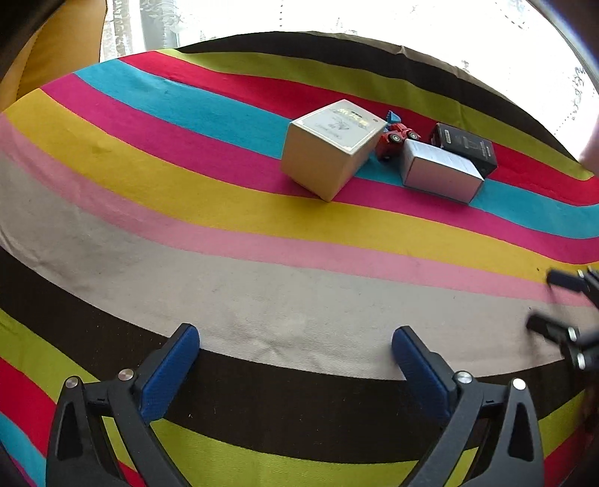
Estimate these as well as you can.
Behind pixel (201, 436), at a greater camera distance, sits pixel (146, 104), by eighty millimetres.
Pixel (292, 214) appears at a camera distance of one hundred seventy-three millimetres.
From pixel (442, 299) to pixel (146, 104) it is three hundred nine millimetres.
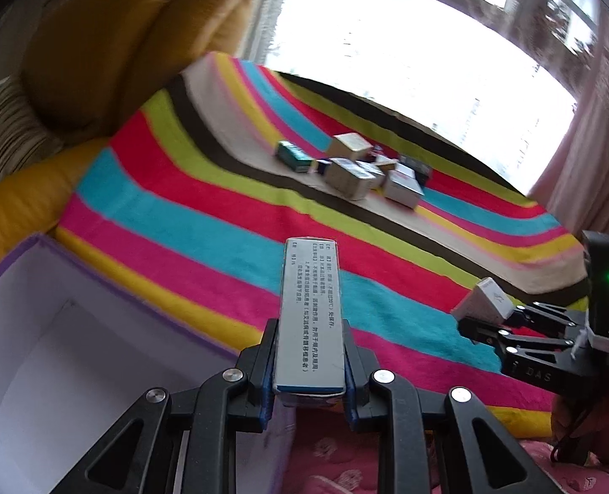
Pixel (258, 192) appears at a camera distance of three hundred forty-nine millimetres.
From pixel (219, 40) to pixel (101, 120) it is two hundred seventy millimetres.
